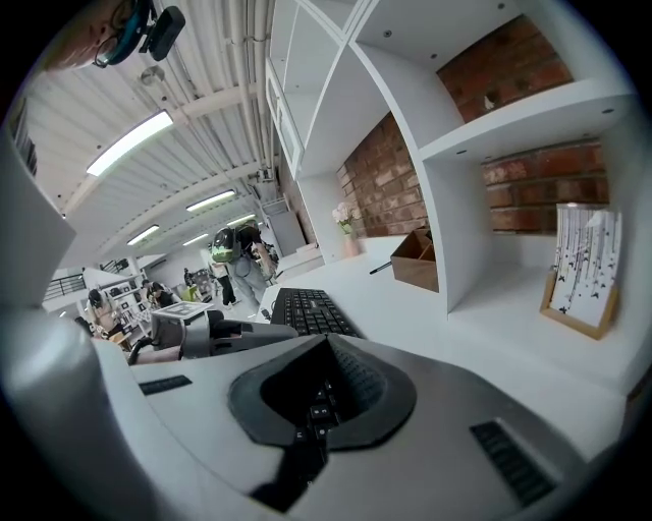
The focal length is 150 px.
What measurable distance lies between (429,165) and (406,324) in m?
0.252

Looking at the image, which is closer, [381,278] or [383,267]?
[381,278]

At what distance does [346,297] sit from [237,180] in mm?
4351

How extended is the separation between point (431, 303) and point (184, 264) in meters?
5.715

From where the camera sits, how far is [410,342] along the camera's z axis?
0.667 feet

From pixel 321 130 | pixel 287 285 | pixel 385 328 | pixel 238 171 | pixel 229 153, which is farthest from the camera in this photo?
pixel 238 171

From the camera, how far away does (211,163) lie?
2.362 meters

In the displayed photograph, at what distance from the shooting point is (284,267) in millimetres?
1631

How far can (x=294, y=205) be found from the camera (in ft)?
9.810

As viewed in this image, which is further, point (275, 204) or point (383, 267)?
point (275, 204)

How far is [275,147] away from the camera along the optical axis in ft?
7.722

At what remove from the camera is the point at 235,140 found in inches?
82.74

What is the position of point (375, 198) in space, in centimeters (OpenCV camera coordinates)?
(24.7, -31.1, 73.7)

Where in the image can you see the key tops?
[312,309]

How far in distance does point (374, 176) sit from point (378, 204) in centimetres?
13.7

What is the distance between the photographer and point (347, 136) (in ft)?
1.618

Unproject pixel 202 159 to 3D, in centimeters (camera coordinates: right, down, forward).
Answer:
(-234.7, -189.3, 210.8)

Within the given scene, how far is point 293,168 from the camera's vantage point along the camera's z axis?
2.263 feet
